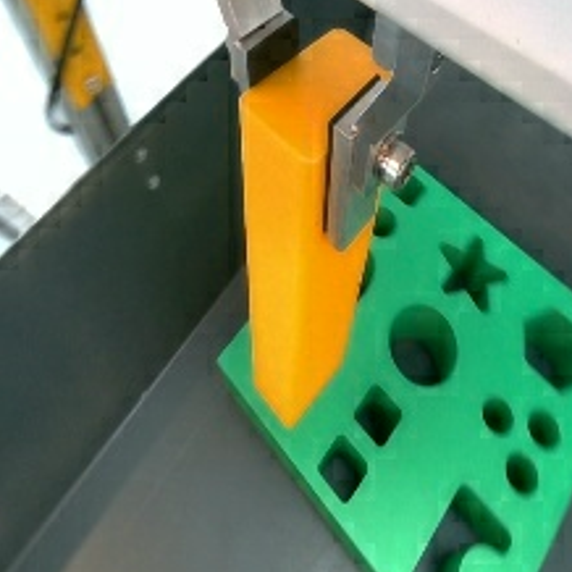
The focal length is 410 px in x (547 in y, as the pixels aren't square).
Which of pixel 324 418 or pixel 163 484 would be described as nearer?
pixel 324 418

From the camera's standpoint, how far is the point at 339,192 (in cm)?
12.3

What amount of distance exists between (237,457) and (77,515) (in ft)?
0.430

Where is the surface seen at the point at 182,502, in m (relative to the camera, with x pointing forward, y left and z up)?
(0.329, 0.083, -0.130)

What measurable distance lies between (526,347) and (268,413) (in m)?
0.233

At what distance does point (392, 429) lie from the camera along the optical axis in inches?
12.70

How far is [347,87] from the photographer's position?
0.404 ft

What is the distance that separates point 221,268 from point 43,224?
0.163 m

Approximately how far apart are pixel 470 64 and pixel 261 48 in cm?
6.5

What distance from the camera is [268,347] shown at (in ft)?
0.621

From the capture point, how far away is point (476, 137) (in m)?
0.394

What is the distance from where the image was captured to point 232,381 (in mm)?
314

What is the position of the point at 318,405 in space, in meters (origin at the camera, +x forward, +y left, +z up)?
(0.304, -0.024, -0.066)

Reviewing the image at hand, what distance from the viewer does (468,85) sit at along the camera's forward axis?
0.387 metres

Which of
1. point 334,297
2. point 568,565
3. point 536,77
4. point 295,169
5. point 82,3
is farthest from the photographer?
point 568,565

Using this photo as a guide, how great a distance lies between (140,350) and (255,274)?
219mm

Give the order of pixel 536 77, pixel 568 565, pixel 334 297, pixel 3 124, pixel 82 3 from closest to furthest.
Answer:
pixel 536 77 → pixel 334 297 → pixel 82 3 → pixel 568 565 → pixel 3 124

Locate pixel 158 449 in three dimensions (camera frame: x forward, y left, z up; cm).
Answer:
(34.5, 10.7, -10.3)

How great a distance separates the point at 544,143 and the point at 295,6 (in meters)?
0.241

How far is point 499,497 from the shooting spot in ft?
0.908

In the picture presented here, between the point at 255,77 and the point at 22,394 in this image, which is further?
the point at 22,394

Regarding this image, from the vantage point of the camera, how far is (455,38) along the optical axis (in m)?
0.075

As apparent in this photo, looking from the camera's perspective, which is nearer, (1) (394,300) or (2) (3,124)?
(1) (394,300)
